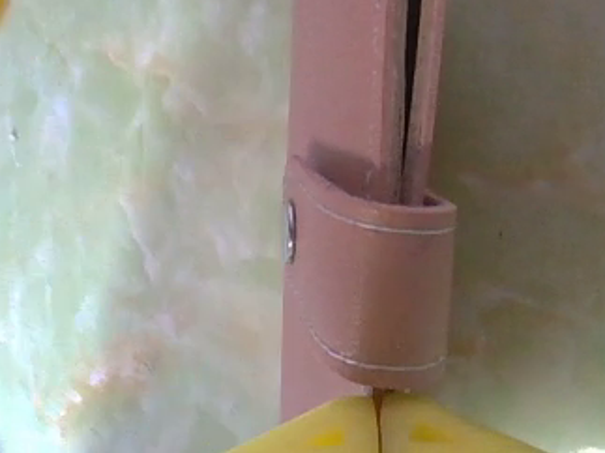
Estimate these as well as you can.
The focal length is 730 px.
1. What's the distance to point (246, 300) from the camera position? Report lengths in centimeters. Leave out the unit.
20.3
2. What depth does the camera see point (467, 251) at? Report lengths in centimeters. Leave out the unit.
14.8
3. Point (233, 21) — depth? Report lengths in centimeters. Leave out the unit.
19.9
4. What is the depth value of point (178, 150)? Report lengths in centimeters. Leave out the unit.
22.3
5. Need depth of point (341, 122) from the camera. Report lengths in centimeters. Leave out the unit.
10.3
